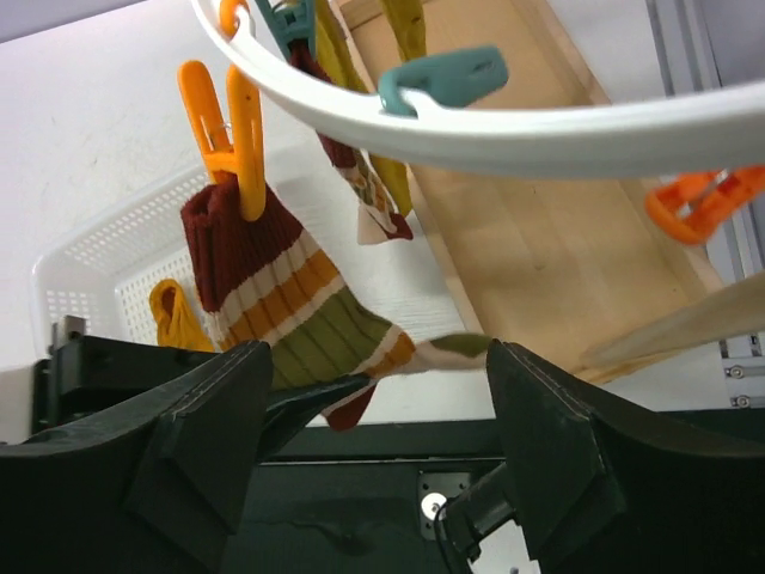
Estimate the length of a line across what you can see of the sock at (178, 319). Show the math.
Actual span: about 5.2 cm
Endpoints: (157, 332), (193, 312)
Apparent span = sqrt((193 - 157)^2 + (332 - 312)^2) = 41 px
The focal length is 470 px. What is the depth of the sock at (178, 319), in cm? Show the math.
Depth = focal length * actual span / apparent span = 470 * 5.2 / 41 = 59.6 cm
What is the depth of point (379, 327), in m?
0.221
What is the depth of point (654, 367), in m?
0.495
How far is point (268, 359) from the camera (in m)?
0.155
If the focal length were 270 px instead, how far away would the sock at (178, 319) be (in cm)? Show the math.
Depth = focal length * actual span / apparent span = 270 * 5.2 / 41 = 34.2 cm
